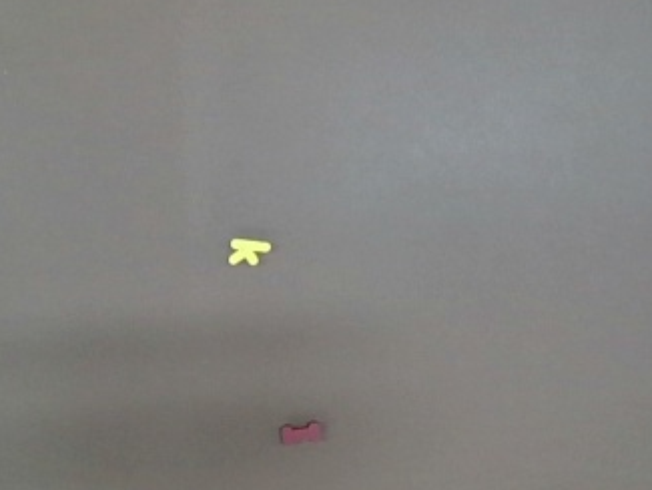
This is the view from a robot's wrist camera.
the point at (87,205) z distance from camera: 669 mm
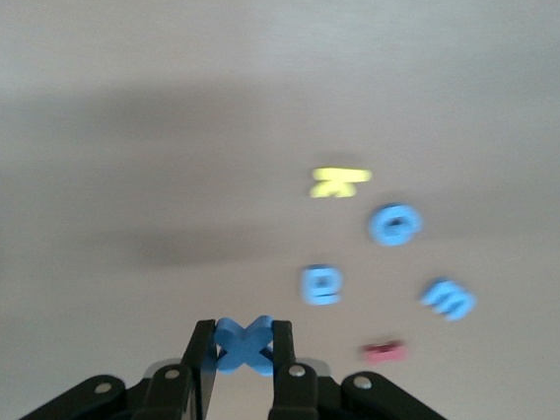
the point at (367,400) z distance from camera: 102 mm
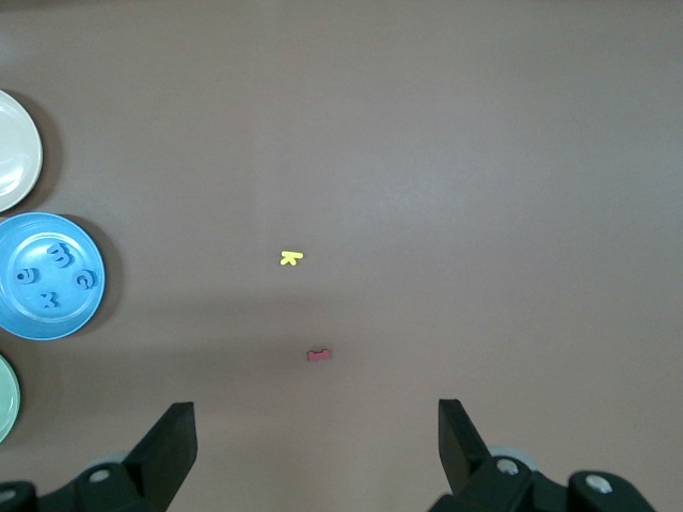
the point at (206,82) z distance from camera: 640 mm
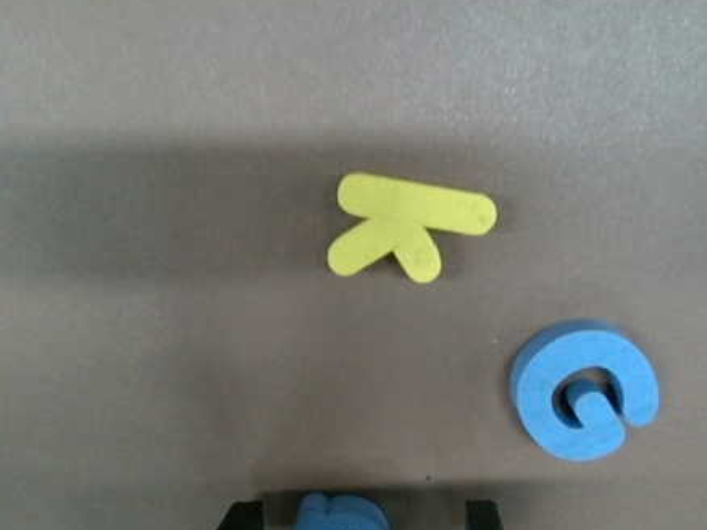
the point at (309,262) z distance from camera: 143 mm
